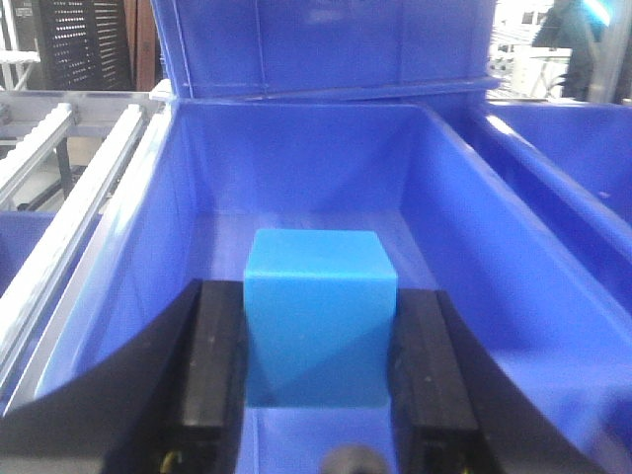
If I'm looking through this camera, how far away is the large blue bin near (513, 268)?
Roughly 42.8 centimetres.
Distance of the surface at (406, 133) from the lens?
Roughly 68.5 centimetres.
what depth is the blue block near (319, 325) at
I'd estimate 11.1 centimetres.
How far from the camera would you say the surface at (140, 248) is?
Estimated at 40.0 centimetres.
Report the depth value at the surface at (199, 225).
Close to 68.3 centimetres.
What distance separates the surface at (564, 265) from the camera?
36.6 centimetres from the camera.
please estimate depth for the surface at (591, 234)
Somewhere near 44.0 centimetres.
